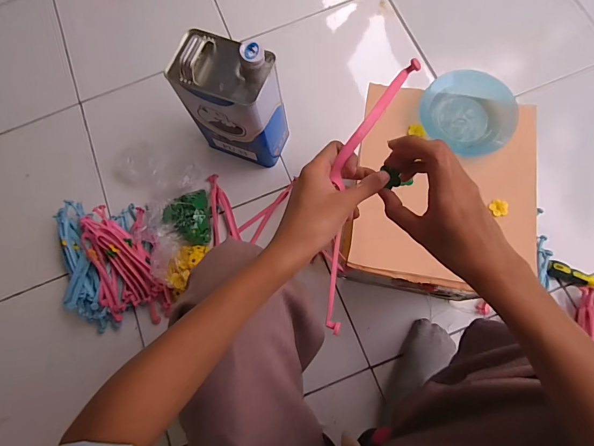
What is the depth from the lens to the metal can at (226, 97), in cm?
66.1
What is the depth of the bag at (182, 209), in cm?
72.7
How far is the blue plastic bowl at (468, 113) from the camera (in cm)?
50.1
